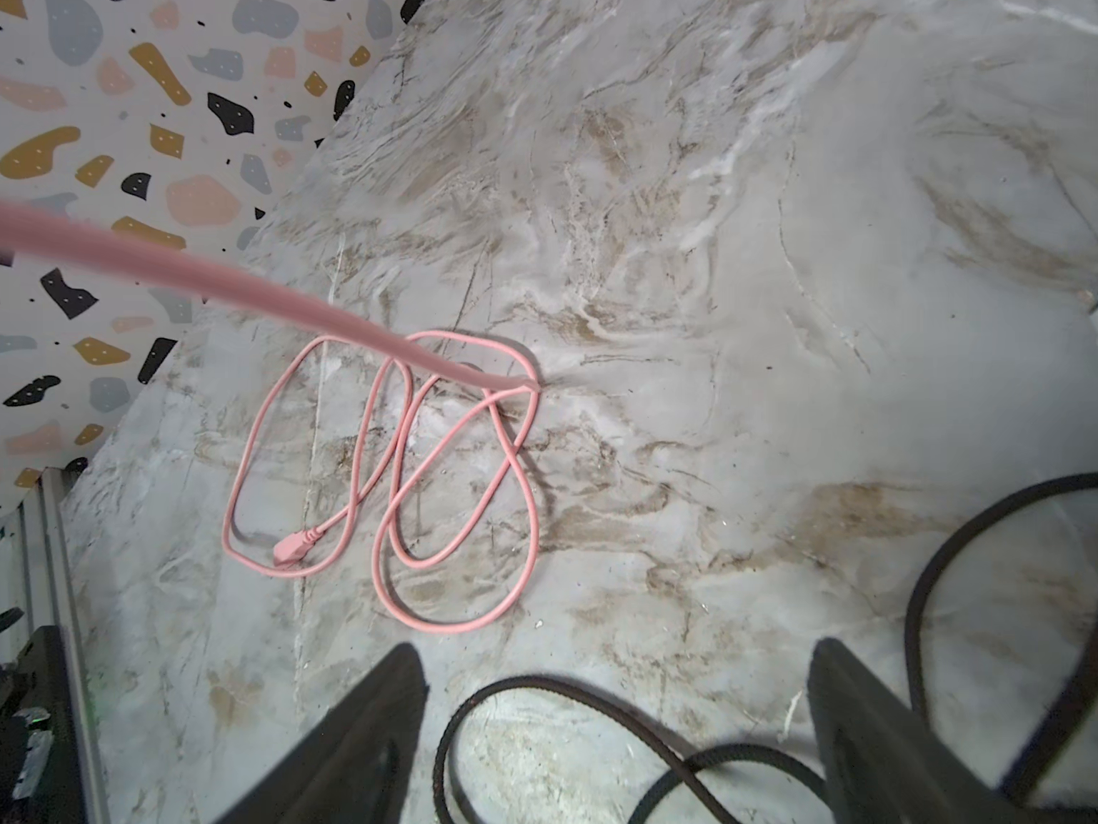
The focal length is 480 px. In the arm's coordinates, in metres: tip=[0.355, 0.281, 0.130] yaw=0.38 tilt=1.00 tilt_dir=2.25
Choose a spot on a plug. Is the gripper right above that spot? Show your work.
Plug: at (293, 549)
Where the gripper would land: (731, 659)
Offset right in the picture ≈ -0.265 m
Offset up in the picture ≈ 0.057 m
Picture right, in the arm's axes = (cos(yaw), sin(yaw)) = (cos(0.38), sin(0.38)) = (0.929, 0.371)
Picture up, in the arm's axes = (-sin(yaw), cos(yaw)) = (-0.371, 0.929)
Move = offset right · picture right + offset up · picture up = -0.265 · (0.929, 0.371) + 0.057 · (-0.371, 0.929) = (-0.267, -0.045) m
Goal = tip + move = (0.355, 0.281) + (-0.267, -0.045) = (0.088, 0.236) m
Length of the move = √((-0.267)² + (-0.045)²) = 0.271 m
Lined up (within 0.02 m)? 0.271 ≥ 0.02, so no
